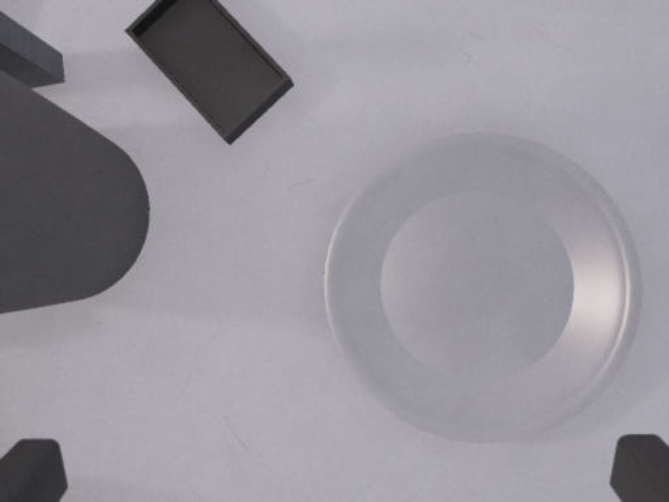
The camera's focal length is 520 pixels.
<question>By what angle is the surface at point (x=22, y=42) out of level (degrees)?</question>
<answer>Approx. 90 deg.</answer>
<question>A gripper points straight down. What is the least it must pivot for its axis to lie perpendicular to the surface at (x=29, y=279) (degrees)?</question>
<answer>Approx. 88 deg.</answer>
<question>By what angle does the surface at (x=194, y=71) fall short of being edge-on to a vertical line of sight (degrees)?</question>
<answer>Approx. 90 deg.</answer>
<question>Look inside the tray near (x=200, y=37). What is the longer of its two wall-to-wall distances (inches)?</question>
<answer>Approx. 3 inches.</answer>
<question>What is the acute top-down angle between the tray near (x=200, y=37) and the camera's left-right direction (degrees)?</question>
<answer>Approx. 48 deg.</answer>
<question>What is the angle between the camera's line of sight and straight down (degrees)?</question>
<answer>Approx. 7 deg.</answer>
